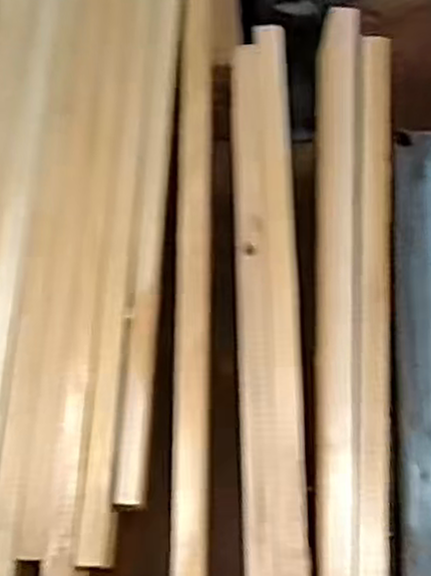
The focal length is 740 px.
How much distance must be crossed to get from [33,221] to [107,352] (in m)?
0.114

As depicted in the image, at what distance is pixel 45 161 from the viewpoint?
553 millimetres

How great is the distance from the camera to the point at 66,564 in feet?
1.481

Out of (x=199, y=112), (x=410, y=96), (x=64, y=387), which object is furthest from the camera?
(x=410, y=96)

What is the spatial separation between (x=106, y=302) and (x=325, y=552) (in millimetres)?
217

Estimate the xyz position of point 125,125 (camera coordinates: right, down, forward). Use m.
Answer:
(-0.068, -0.121, 0.565)

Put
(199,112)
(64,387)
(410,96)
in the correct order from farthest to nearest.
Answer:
(410,96) > (199,112) > (64,387)

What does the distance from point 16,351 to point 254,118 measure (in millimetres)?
245

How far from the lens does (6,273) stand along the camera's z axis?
520mm

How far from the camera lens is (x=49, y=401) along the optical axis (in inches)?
19.20

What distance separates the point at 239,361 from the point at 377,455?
0.354 feet

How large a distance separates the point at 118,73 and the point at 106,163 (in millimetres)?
79

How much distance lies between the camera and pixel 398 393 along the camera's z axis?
553mm

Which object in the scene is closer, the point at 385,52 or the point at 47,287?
the point at 47,287

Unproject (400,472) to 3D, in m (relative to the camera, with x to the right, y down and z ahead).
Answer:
(0.134, 0.134, 0.535)

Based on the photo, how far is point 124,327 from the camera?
1.655 ft

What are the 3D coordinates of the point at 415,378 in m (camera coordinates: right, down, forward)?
(0.150, 0.068, 0.558)

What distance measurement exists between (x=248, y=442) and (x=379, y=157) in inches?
8.95

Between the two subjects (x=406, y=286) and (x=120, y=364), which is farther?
(x=406, y=286)

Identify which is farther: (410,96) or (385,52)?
(410,96)

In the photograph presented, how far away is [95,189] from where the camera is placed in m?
0.544

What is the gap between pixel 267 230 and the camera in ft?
1.737

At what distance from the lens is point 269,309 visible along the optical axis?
50.4 centimetres
